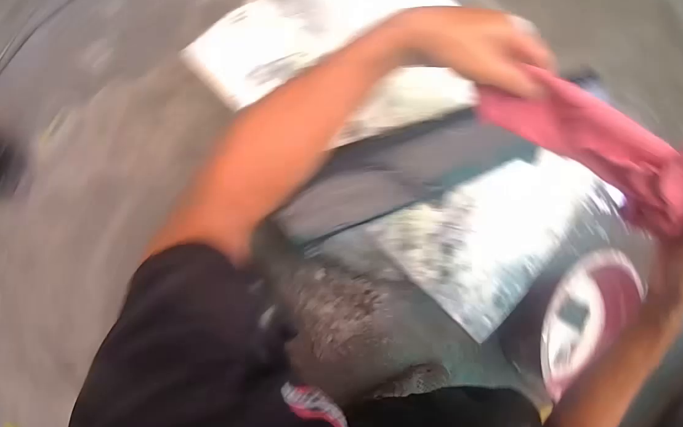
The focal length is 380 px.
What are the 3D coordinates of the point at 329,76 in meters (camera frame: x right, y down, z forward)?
(-0.008, -0.102, 0.270)

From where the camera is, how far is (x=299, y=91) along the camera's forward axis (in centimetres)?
27.3

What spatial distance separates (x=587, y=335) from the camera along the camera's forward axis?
65.0 cm

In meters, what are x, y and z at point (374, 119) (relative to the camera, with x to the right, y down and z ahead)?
(0.051, -0.139, 0.552)

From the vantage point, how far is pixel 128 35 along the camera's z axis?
2.473 feet

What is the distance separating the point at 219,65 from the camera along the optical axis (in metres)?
0.531

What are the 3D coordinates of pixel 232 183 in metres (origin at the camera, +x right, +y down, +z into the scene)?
(-0.085, -0.022, 0.287)

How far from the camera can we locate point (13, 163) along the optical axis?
2.057 feet

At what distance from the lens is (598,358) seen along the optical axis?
366 mm

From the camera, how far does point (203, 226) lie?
0.262m

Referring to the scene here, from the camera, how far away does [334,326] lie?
2.356ft

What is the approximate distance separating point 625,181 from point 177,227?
352mm

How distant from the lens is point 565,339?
2.109 feet
